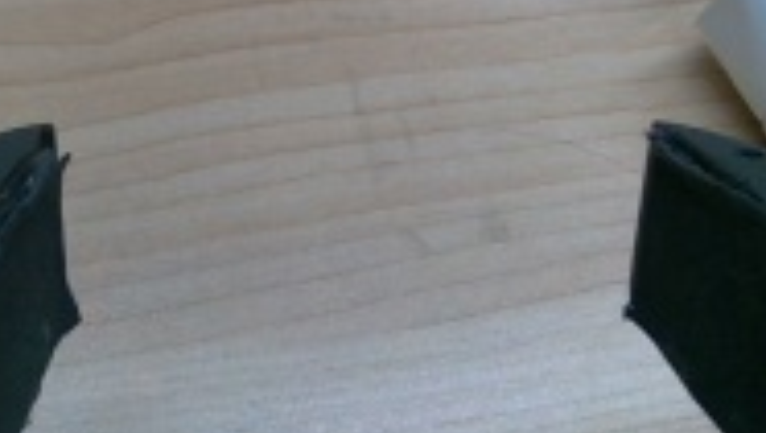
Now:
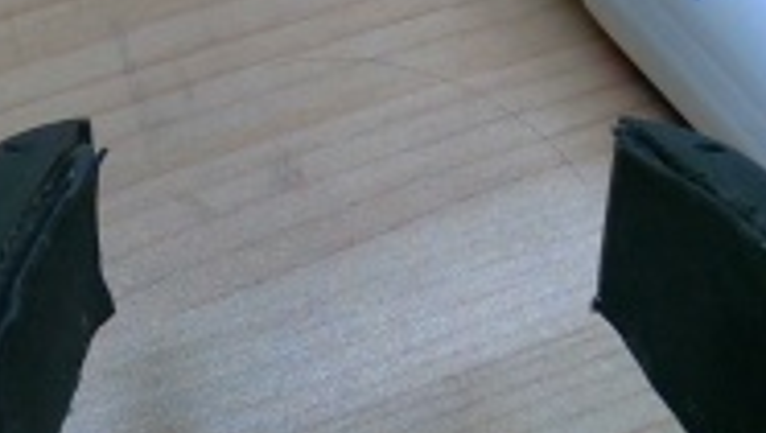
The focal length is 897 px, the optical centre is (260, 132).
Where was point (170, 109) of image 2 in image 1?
[395, 152]
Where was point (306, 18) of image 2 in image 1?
[515, 95]
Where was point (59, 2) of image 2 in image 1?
[300, 41]
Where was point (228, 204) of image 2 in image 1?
[442, 243]
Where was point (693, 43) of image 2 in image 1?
out of view
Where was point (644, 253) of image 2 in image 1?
on the gripper
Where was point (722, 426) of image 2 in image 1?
on the gripper
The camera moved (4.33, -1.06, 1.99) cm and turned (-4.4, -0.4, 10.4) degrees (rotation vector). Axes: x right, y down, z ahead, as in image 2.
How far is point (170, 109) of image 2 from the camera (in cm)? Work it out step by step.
Same point in image 1: (395, 152)
Lens distortion: small
With the camera's turn undone = (395, 152) rotated by (4.4, 0.4, -10.4) degrees = (397, 58)
Disparity in x = 397 − 170 = 227 px
Pixels from centre = 397 − 260 = 137 px
Depth = (focal length × move right − pixels from centre × move ahead) ÷ disparity = (897 × 4.33 − 137 × 1.99) ÷ 227 = (3884.01 − 272.63) ÷ 227 = 3611.38 ÷ 227 = 15.9 cm
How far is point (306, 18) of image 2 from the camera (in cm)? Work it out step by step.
Same point in image 1: (515, 95)
Lens distortion: small
With the camera's turn undone = (515, 95) rotated by (4.4, 0.4, -10.4) degrees = (507, -21)
Disparity in x = 507 − 306 = 201 px
Pixels from centre = 507 − 260 = 247 px
Depth = (focal length × move right − pixels from centre × move ahead) ÷ disparity = (897 × 4.33 − 247 × 1.99) ÷ 201 = (3884.01 − 491.53) ÷ 201 = 3392.48 ÷ 201 = 16.9 cm
